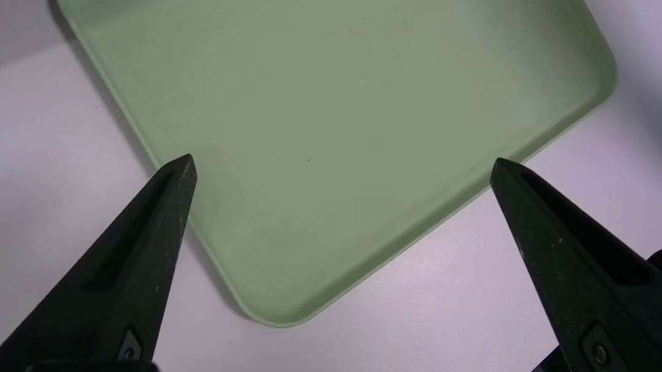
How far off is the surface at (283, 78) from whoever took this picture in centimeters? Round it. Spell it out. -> twenty-eight centimetres
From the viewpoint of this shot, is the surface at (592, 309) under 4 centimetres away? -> nope
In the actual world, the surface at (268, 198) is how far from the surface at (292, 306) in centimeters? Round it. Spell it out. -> seven centimetres
